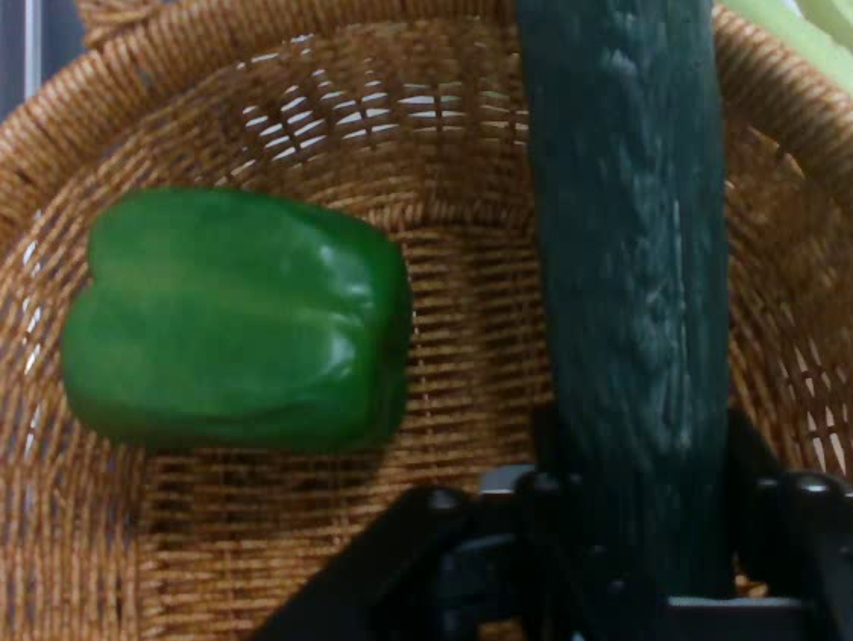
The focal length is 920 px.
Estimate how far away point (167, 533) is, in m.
0.27
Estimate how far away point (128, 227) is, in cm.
22.5
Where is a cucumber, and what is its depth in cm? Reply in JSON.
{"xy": [632, 228], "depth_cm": 14.6}
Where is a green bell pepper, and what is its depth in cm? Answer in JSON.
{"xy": [234, 321], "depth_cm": 21.7}
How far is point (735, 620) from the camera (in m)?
0.11
